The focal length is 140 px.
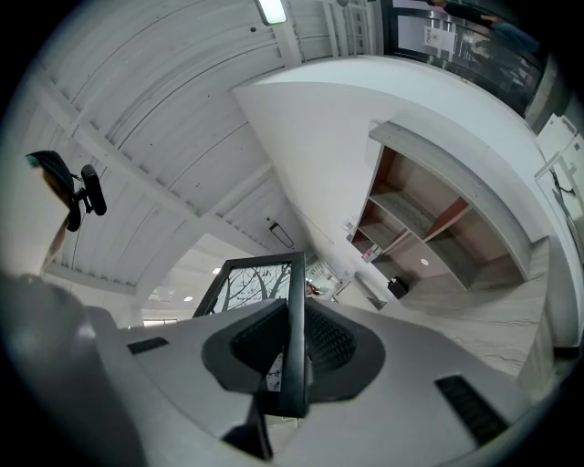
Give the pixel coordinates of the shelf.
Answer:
(430,219)

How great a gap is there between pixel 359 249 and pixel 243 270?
40.79 inches

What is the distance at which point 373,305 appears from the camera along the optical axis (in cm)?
163.7

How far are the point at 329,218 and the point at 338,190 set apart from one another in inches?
20.73

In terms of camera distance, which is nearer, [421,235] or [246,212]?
[421,235]

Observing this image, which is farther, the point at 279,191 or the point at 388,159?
the point at 279,191

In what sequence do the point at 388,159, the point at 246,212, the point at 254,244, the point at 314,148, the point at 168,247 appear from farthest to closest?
the point at 254,244 → the point at 246,212 → the point at 168,247 → the point at 314,148 → the point at 388,159

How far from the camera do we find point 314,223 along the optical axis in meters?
2.11

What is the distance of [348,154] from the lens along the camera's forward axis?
601 mm

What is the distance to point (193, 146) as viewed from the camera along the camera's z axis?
1.11 metres

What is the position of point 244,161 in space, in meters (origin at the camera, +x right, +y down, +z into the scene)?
(-0.629, -0.881, 1.567)

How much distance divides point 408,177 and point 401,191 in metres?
0.08

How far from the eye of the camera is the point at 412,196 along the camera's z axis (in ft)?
1.43

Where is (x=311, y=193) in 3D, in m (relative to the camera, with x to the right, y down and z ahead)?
(0.177, -0.389, 1.367)

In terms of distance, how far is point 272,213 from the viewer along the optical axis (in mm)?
2573

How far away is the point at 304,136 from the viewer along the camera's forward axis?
2.506 ft

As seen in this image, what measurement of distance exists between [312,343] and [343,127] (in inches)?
27.58

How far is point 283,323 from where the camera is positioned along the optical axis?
9.6cm
